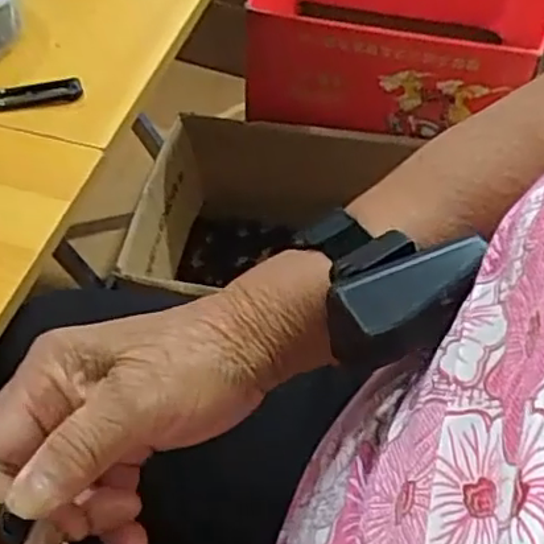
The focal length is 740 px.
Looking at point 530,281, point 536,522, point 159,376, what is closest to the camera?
point 536,522

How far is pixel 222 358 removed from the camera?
28.1 centimetres

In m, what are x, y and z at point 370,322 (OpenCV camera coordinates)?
(0.034, 0.018, 0.262)

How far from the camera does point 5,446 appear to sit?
0.886 ft

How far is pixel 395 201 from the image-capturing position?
12.46 inches

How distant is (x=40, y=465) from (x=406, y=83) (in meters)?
0.788

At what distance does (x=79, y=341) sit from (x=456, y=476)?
0.144m

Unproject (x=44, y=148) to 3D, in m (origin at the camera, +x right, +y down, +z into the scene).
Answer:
(-0.165, -0.089, 0.536)

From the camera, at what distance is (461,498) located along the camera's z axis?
216mm

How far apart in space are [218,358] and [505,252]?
10.9cm

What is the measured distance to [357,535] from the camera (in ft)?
0.883

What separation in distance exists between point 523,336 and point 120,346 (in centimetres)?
14.1

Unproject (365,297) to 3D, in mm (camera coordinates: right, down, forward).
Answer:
(33, 10, 269)

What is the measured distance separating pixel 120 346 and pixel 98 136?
1.002 feet

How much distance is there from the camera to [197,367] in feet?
0.896

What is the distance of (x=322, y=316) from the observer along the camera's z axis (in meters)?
0.301

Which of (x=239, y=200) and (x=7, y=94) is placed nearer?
(x=7, y=94)

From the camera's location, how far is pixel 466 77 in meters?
0.912

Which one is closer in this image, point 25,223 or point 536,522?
point 536,522

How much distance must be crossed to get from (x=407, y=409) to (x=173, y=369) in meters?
0.088

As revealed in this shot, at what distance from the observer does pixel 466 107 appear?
93.4 cm

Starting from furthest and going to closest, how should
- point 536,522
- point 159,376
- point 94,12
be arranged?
point 94,12 → point 159,376 → point 536,522

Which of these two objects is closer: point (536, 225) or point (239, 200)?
point (536, 225)
